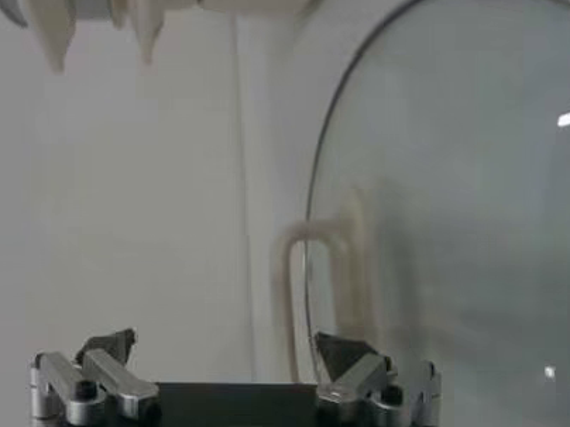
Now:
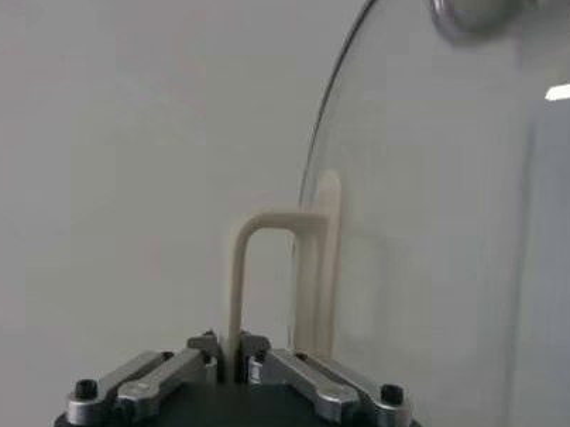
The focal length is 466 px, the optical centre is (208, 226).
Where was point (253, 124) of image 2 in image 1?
out of view
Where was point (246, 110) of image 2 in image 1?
out of view
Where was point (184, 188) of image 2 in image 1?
out of view
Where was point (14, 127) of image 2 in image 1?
out of view
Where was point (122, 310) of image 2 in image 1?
out of view
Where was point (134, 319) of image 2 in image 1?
out of view
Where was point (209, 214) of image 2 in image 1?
out of view
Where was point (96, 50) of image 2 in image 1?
out of view
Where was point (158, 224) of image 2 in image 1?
out of view
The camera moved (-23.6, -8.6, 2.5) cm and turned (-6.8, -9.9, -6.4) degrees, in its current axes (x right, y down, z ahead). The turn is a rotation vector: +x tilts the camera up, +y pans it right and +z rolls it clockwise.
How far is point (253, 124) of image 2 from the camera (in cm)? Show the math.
Same point in image 1: out of view, so can't triangulate
Depth ≈ 59.5 cm
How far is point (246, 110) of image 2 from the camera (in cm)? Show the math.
Same point in image 1: out of view, so can't triangulate
Depth ≈ 59.4 cm
